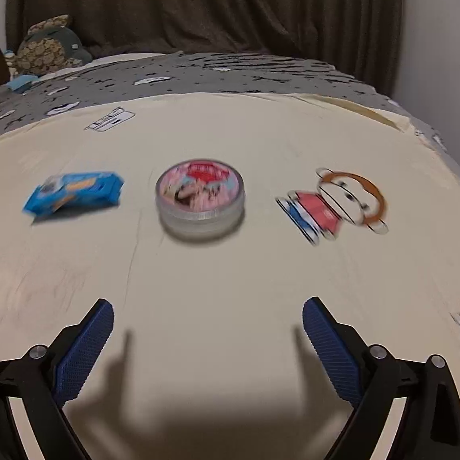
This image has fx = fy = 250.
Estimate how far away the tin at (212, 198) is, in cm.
18.0
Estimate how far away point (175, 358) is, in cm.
12.6
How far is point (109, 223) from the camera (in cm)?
19.8
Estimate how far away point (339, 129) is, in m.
0.302
